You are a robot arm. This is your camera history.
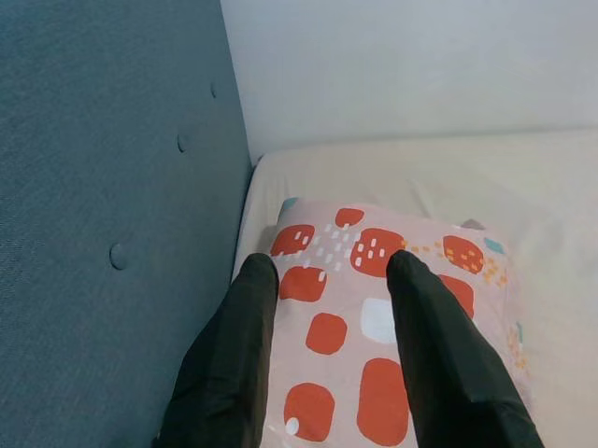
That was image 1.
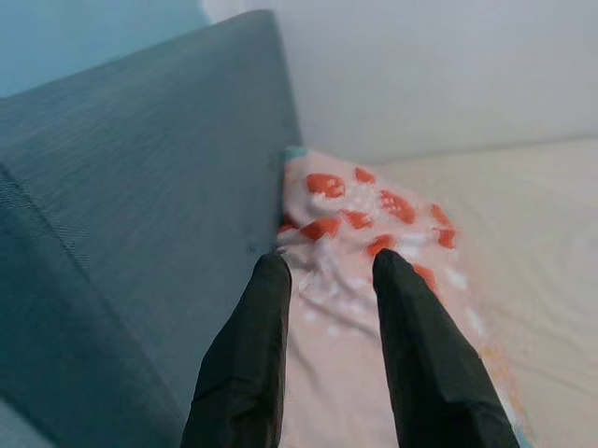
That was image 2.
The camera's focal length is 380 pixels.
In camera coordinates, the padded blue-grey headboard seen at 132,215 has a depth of 22.0 centimetres.
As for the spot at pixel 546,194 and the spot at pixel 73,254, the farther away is the spot at pixel 546,194.
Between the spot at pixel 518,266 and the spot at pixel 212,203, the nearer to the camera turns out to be the spot at pixel 212,203.
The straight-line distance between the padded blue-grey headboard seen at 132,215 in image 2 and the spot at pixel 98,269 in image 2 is 4.1 centimetres.
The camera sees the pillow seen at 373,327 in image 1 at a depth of 37.8 centimetres.
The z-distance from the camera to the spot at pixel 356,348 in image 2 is 36.2 centimetres.
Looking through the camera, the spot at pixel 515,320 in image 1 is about 45.4 centimetres away.
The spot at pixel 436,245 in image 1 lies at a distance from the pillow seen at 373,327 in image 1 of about 16.2 centimetres.
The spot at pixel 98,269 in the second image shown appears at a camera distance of 19.0 centimetres.
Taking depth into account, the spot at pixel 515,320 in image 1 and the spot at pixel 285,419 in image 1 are 31.3 centimetres apart.
